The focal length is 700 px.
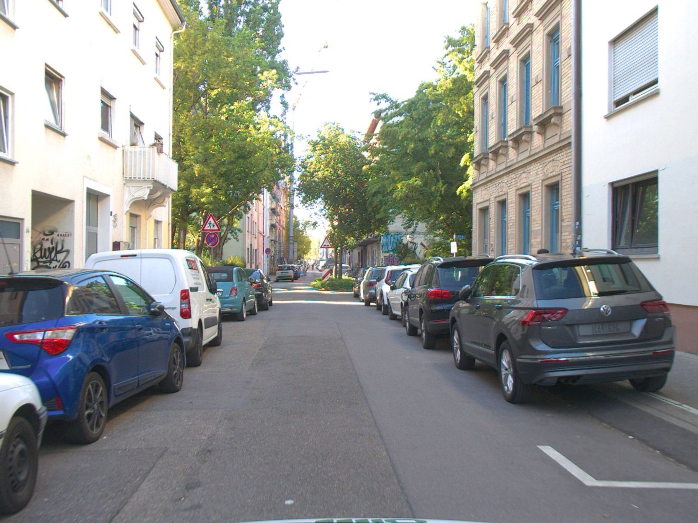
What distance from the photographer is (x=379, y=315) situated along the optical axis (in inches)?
884

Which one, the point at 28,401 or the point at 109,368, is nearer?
the point at 28,401

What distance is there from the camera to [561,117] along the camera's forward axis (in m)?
17.0

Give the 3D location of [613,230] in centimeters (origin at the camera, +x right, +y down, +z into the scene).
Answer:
(523, -58, 1404)

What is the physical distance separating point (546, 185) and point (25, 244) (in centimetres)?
1244

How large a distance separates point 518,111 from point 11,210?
13.9 metres

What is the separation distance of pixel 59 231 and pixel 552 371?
45.8ft

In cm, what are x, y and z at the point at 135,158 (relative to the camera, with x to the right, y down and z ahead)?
(-676, -311, 2209)

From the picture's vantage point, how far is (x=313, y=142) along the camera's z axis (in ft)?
153

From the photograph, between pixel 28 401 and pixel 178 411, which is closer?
pixel 28 401

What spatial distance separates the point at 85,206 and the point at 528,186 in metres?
12.0

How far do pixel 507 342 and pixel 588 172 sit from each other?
26.4ft

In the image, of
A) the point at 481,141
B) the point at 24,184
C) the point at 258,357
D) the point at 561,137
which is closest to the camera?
the point at 258,357

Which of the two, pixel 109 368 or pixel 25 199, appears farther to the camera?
pixel 25 199

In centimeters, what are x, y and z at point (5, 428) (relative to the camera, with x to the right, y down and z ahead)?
(-204, 95, 414)

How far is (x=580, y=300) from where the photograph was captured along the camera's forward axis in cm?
761

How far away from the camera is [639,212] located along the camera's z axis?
1561 cm

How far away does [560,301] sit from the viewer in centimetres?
764

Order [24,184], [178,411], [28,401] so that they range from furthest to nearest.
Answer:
1. [24,184]
2. [178,411]
3. [28,401]

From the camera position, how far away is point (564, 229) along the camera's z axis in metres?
16.8

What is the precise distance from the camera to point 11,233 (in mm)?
14537

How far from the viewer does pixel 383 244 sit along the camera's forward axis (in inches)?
2437

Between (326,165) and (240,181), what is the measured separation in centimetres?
790
